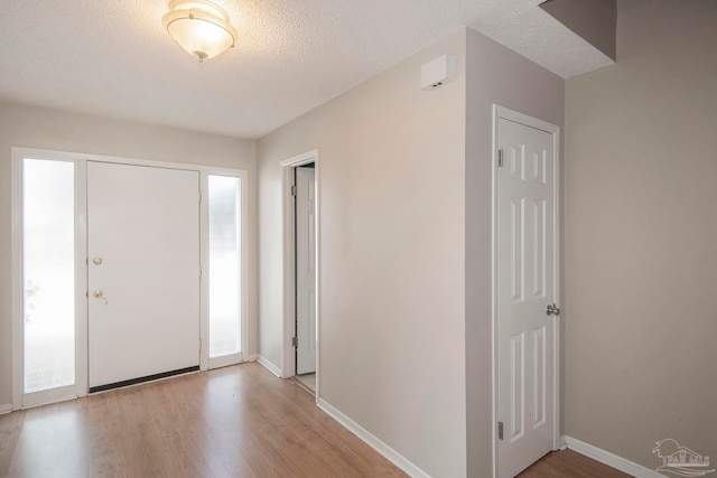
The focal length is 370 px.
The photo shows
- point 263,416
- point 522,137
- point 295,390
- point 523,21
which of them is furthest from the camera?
point 295,390

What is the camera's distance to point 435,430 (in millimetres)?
2055

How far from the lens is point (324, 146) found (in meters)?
3.03

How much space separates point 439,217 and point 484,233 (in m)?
0.25

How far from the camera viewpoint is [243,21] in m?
1.86

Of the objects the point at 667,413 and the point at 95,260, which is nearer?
the point at 667,413

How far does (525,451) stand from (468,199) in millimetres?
1595

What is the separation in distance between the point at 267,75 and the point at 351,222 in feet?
3.83

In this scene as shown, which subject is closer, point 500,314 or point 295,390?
point 500,314

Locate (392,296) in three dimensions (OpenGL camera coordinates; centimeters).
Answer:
(22, -37, -236)

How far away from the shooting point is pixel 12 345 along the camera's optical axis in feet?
9.84

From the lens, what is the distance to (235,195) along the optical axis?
4.14 metres

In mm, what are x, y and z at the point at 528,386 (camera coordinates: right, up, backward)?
(1048, -913, -2258)

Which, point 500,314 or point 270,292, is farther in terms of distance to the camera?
point 270,292

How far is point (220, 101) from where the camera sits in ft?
9.76

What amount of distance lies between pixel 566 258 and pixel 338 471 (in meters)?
2.04

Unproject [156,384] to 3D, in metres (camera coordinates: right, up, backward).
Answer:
(-1.96, -1.41, -3.54)

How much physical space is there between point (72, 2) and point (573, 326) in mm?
3373

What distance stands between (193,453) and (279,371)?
4.45 ft

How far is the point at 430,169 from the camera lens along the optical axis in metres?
2.06

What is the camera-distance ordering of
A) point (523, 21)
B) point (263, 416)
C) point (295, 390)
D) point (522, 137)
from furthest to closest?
point (295, 390), point (263, 416), point (522, 137), point (523, 21)

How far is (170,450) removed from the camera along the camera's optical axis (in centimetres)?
246

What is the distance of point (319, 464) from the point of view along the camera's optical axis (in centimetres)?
232
